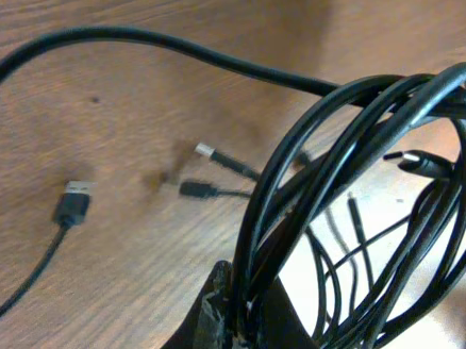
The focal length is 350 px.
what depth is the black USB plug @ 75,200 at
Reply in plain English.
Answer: Along the camera's viewing axis, the black USB plug @ 75,200 is 19 cm out.
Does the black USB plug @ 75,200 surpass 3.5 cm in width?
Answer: no
